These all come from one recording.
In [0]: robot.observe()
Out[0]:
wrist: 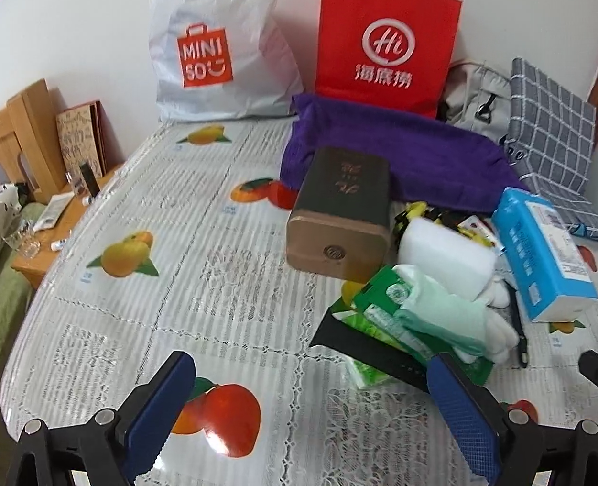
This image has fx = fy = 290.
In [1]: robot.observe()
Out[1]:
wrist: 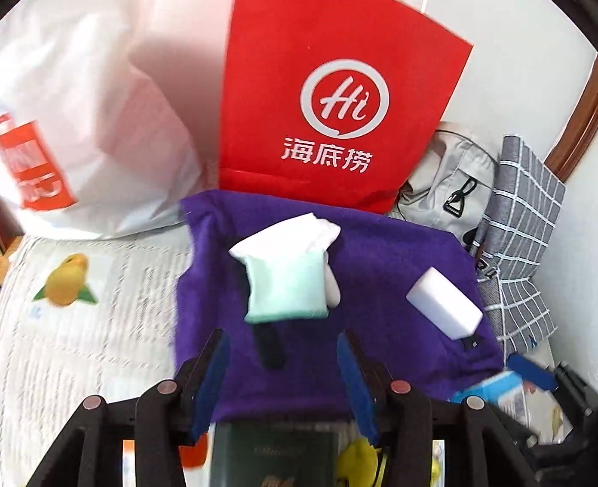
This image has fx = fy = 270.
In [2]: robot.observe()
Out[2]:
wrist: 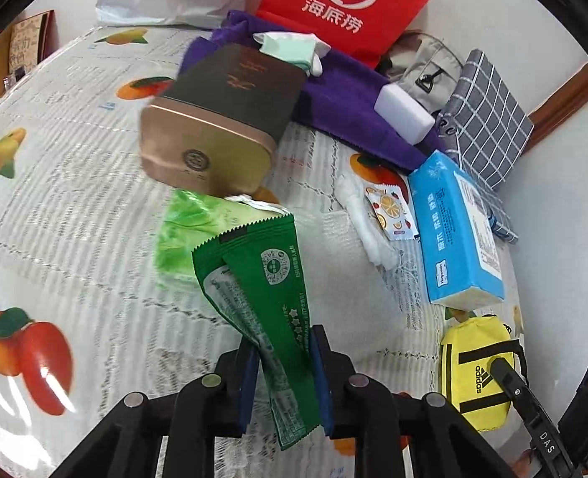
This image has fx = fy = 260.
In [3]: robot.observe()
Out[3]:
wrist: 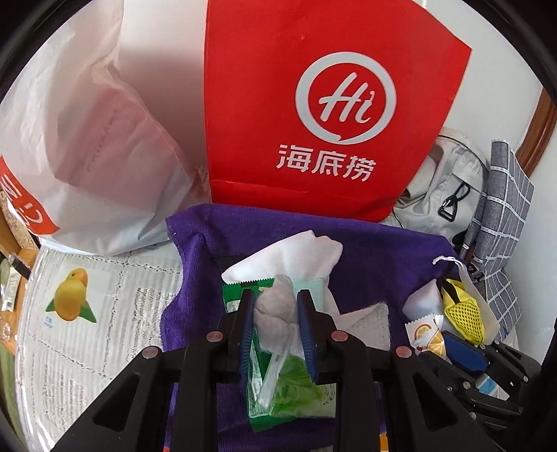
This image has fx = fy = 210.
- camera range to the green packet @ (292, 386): 11.2 centimeters.
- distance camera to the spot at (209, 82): 12.3 centimeters.
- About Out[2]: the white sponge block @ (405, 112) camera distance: 29.1 centimeters.
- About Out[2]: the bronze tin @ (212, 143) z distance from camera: 12.5 centimeters.
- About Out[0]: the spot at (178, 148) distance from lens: 40.3 centimeters.
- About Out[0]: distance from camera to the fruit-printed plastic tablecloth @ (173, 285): 24.7 centimeters.
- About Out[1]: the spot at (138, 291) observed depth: 21.6 centimeters.
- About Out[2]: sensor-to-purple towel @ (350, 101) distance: 31.7 centimeters.
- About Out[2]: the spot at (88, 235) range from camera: 12.0 centimeters.
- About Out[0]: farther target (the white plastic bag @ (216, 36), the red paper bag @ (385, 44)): The red paper bag.
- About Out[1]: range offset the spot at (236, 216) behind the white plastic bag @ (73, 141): 14.9 centimeters.
